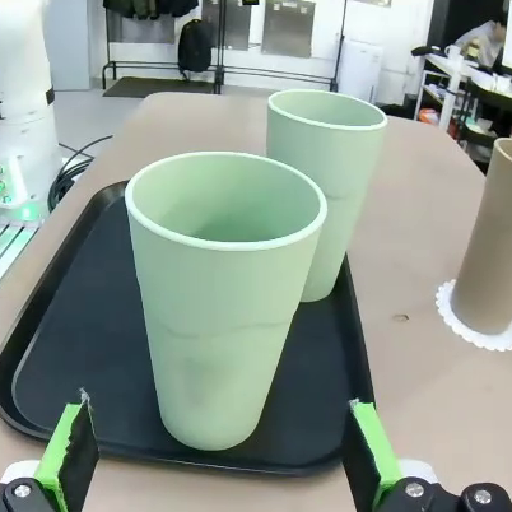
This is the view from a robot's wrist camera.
Given that the black tray located at column 78, row 334 won't move, must the mint cup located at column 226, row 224 go left or right to reach it? left
The gripper's maximum opening is 6 in. Is the mint cup narrow enough to go between the fingers? Reply YES or NO. YES
Which vertical direction in the image is the black tray located at column 78, row 334 from the mint cup? Answer up or down. down
